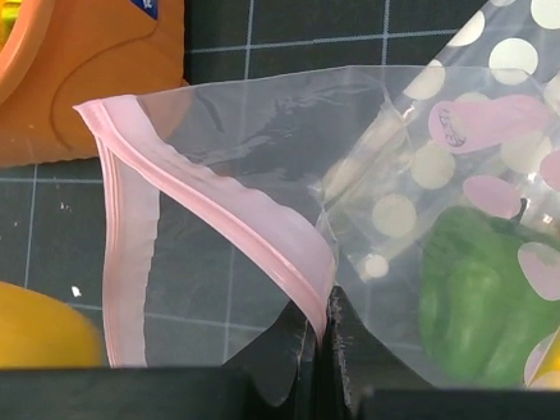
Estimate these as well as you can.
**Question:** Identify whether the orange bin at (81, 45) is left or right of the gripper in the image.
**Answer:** left

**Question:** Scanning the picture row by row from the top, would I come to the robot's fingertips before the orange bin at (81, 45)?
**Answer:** no

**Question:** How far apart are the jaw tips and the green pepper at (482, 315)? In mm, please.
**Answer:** 136 millimetres

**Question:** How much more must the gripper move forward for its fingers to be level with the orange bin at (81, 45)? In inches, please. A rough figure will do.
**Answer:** 7 inches

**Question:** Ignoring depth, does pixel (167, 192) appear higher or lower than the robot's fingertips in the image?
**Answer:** higher

